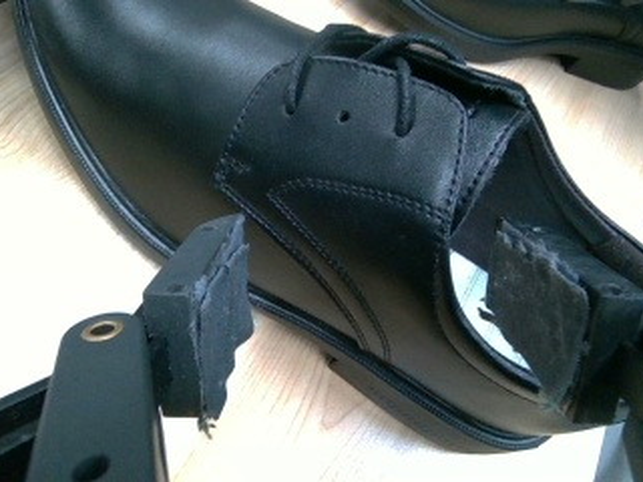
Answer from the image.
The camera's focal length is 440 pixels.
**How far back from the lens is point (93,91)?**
Around 0.159 metres.

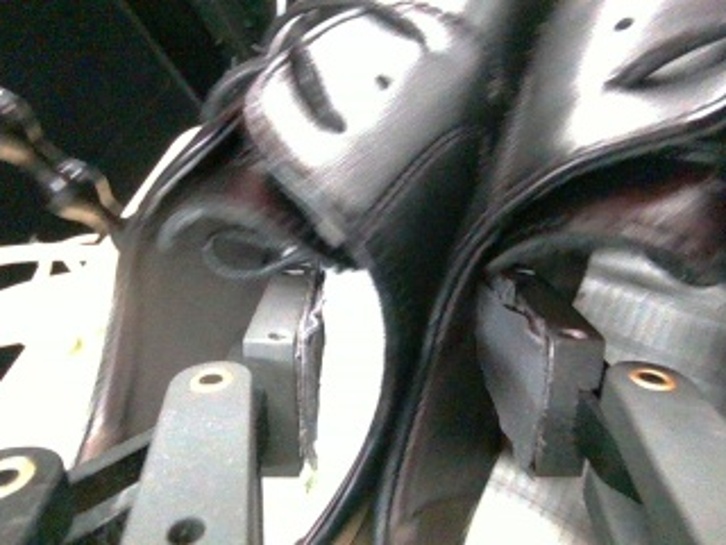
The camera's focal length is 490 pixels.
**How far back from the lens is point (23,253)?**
Around 0.364 metres.

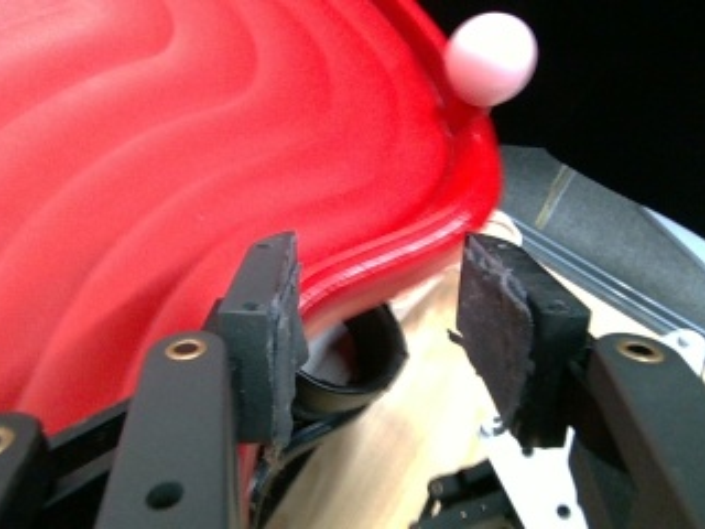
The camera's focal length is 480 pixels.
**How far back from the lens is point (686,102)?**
Around 1.097 metres.

